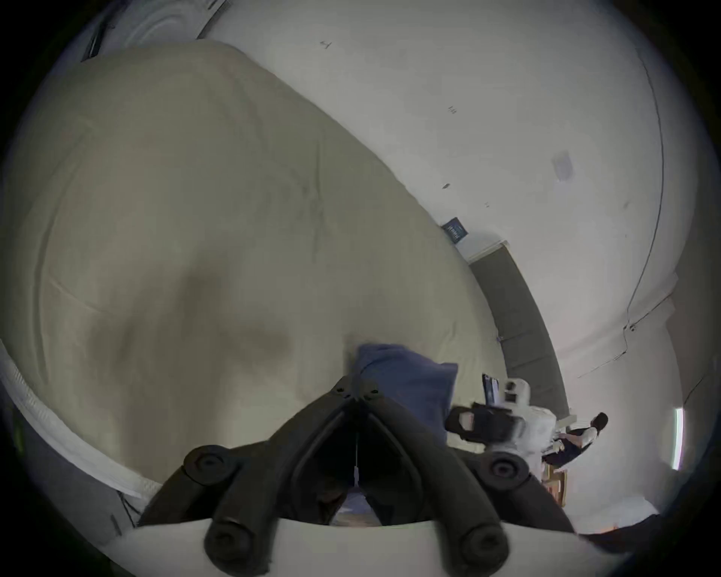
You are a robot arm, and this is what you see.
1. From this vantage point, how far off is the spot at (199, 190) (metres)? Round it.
Its depth is about 0.18m.
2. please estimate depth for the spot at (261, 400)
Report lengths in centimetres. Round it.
Close to 15cm.
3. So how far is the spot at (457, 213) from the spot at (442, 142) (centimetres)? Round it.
The distance is about 46cm.
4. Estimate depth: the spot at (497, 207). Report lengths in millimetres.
1117mm from the camera.
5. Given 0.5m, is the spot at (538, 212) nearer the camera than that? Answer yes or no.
No.
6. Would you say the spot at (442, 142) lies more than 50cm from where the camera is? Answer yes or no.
Yes.
